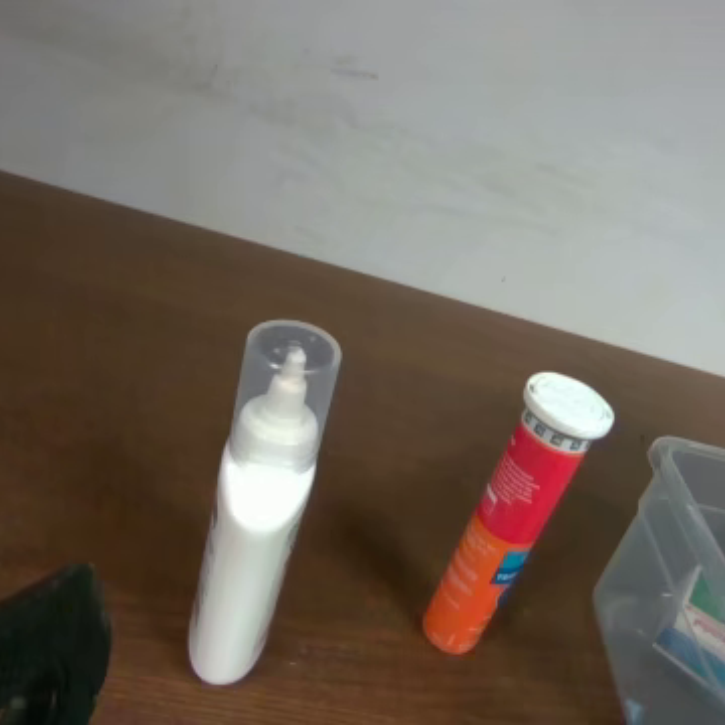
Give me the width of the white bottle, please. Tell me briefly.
Something like 26 mm.

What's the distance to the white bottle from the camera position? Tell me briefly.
Somewhere near 201 mm.

